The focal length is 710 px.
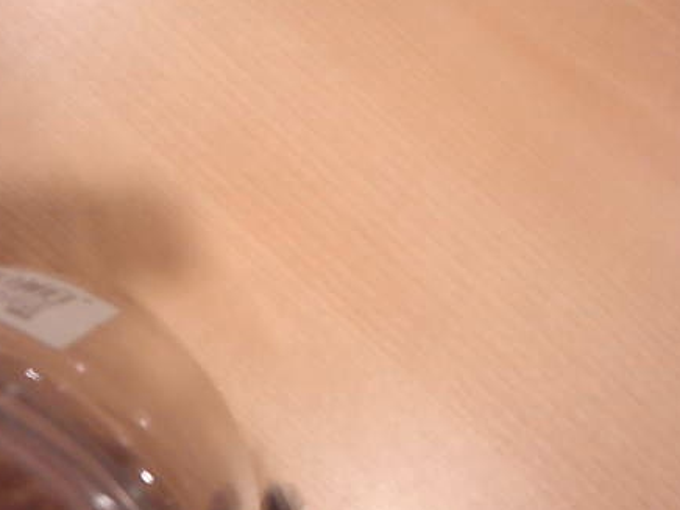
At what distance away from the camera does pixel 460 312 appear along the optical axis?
0.596ft

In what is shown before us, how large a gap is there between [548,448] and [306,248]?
0.251 ft

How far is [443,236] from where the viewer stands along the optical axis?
0.185 meters

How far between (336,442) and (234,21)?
0.372ft

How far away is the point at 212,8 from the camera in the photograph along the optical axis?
19.0cm

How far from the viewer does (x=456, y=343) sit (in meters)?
0.180

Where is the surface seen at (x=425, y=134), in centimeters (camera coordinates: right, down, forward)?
(2.3, -3.2, 19.0)

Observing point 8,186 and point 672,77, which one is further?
point 672,77

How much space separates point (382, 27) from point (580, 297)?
0.090m

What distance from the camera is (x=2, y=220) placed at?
172 mm

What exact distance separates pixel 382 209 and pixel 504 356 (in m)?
0.048

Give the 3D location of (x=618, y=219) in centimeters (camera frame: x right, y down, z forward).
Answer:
(7.4, -1.0, 19.2)

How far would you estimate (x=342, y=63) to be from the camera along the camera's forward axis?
0.191 m

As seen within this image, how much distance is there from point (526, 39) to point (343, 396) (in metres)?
0.111

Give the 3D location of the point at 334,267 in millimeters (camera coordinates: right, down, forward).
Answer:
(-1, 3, 180)

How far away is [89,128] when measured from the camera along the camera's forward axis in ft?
0.588

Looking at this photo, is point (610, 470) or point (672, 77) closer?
point (610, 470)

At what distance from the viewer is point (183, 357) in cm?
17.1

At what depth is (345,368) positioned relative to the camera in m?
0.176
